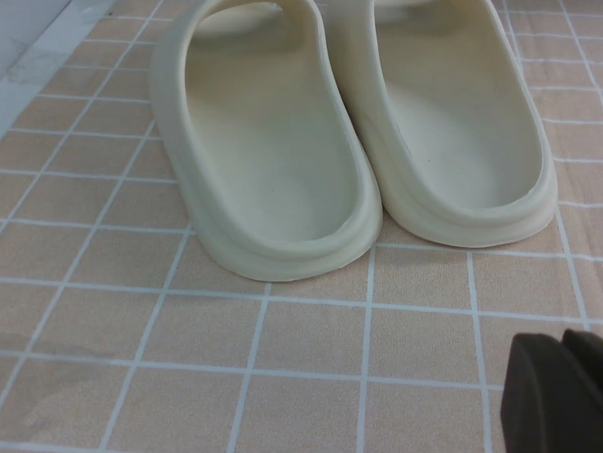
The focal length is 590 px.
the point at 248,128 camera range (mm)	345
the point at 162,92 z distance from camera (mm)	331
lens-to-point at 540,171 distance (mm)	291
the point at 248,201 camera distance (mm)	298
greater camera distance (the point at 465,105, the point at 251,378)	point at 465,105
